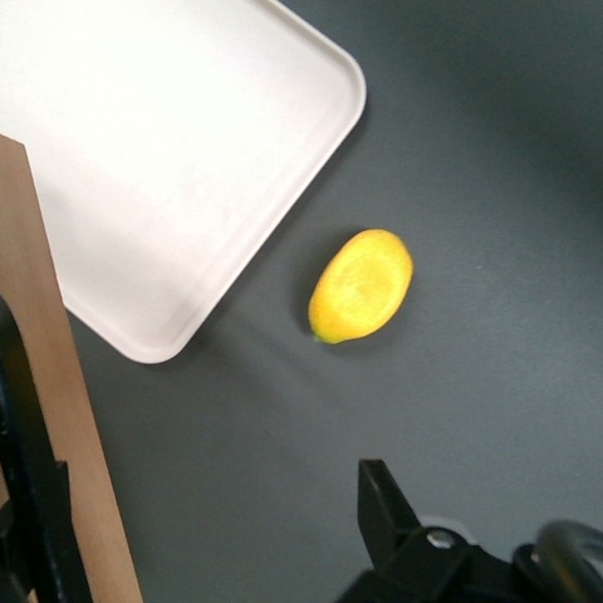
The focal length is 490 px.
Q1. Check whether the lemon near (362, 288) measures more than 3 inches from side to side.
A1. Nope

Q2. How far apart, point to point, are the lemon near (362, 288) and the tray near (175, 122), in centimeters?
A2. 18.3 centimeters

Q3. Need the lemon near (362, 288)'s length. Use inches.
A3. 3.4 inches

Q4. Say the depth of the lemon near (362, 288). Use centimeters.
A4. 31.7 centimeters

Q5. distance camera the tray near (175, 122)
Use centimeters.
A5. 35.8 centimeters

